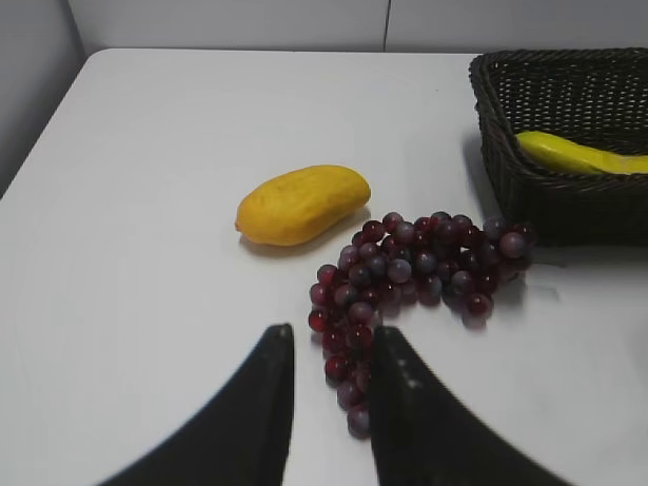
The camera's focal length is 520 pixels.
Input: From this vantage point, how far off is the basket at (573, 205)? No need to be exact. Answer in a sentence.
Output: From the viewpoint of this photo, the basket at (573, 205) is 39 centimeters away.
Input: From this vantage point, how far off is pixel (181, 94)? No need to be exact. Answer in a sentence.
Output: From the viewpoint of this photo, pixel (181, 94) is 57 centimeters away.
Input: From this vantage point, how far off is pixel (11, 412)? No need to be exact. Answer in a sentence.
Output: From the viewpoint of this photo, pixel (11, 412) is 32 centimeters away.
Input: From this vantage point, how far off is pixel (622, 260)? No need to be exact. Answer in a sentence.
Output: From the viewpoint of this photo, pixel (622, 260) is 44 centimeters away.
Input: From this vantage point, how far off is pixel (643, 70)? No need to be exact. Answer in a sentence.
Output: From the viewpoint of this photo, pixel (643, 70) is 51 centimeters away.
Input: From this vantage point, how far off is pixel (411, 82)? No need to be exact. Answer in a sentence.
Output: From the viewpoint of this photo, pixel (411, 82) is 62 centimeters away.
